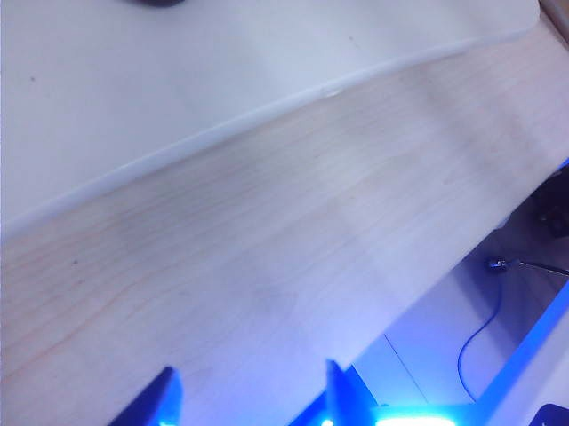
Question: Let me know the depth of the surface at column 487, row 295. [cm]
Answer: 137.1 centimetres

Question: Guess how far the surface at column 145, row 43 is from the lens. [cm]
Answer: 20.2 centimetres

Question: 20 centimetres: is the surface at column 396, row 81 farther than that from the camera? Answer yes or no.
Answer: yes

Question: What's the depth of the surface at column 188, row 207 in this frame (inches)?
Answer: 9.6 inches

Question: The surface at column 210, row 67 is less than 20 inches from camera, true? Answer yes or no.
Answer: yes

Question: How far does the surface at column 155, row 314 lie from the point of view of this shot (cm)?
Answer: 21.9 centimetres

